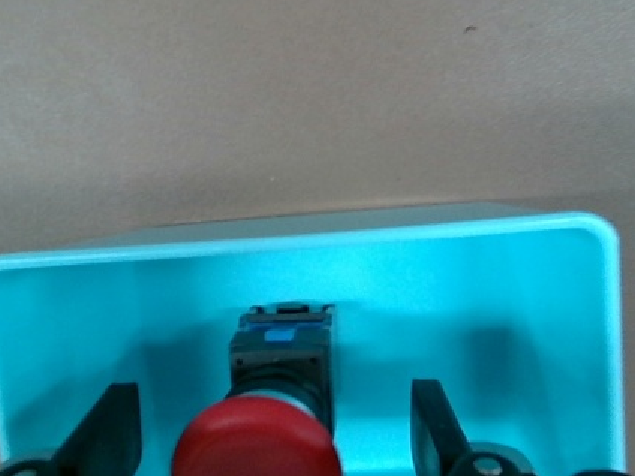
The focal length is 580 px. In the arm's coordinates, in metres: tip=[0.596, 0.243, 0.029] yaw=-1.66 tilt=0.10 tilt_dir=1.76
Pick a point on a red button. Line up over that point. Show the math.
Red button: pixel (256, 473)
Going straight down, the gripper lands at: (276, 403)
Error right in the picture ≈ 0.002 m
Error up in the picture ≈ 0.006 m (measured parallel to the ground, though from here the point appears below the landing spot)
Picture right, in the arm's axes = (cos(yaw), sin(yaw)) = (cos(-1.66), sin(-1.66)) = (-0.089, -0.996)
Picture up, in the arm's axes = (-sin(yaw), cos(yaw)) = (0.996, -0.089)
Move = error right × picture right + error up × picture up = 0.002 × (-0.089, -0.996) + 0.006 × (0.996, -0.089) = (0.006, -0.003) m
New position = tip + move = (0.596, 0.243) + (0.006, -0.003) = (0.602, 0.240) m
Distance to move = √(0.006² + (-0.003)²) = 0.007 m
Already lined up (within 0.02 m)? 0.007 < 0.02, so yes
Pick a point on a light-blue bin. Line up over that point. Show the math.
Light-blue bin: pixel (533, 315)
Going straight down, the gripper lands at: (276, 403)
Error right in the picture ≈ 0.075 m
Error up in the picture ≈ 0.021 m
Picture right, in the arm's axes = (cos(yaw), sin(yaw)) = (cos(-1.66), sin(-1.66)) = (-0.089, -0.996)
Picture up, in the arm's axes = (-sin(yaw), cos(yaw)) = (0.996, -0.089)
Move = error right × picture right + error up × picture up = 0.075 × (-0.089, -0.996) + 0.021 × (0.996, -0.089) = (0.014, -0.077) m
New position = tip + move = (0.596, 0.243) + (0.014, -0.077) = (0.610, 0.166) m
Distance to move = √(0.014² + (-0.077)²) = 0.078 m
Already lined up (within 0.02 m)? 0.078 ≥ 0.02, so no
